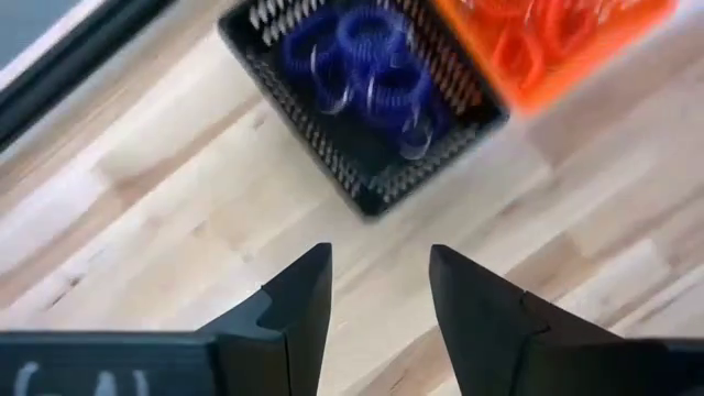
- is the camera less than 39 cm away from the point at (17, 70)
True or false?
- True
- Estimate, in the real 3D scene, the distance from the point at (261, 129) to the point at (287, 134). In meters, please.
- 0.021 m
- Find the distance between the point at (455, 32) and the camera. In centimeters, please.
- 21.0 cm
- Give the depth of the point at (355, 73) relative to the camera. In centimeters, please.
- 23.3 cm
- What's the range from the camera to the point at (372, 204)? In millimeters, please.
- 225 mm
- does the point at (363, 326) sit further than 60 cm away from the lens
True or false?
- False
